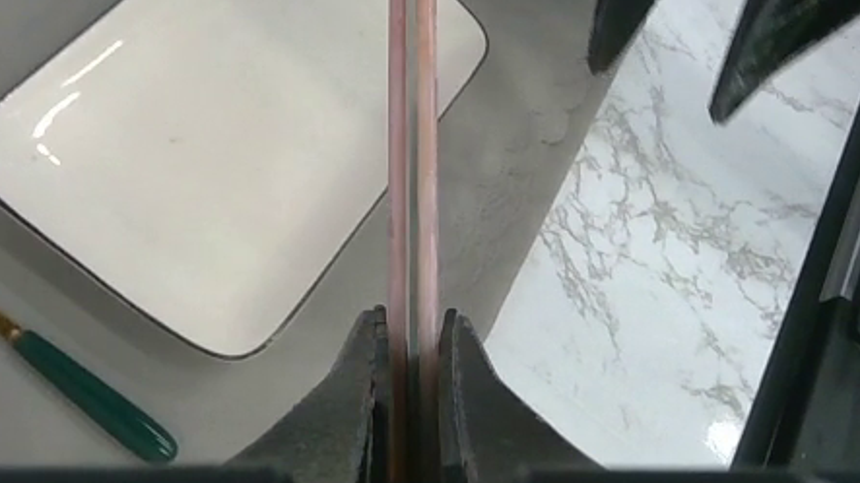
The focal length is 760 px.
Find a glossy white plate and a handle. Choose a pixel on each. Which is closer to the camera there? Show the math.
Glossy white plate: pixel (195, 150), depth ~ 36.8 cm
Handle: pixel (109, 408), depth ~ 31.9 cm
Compare the depths: 31.9 < 36.8
Answer: handle
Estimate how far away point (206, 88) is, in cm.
38.0
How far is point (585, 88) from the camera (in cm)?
49.5
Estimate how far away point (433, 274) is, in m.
0.131
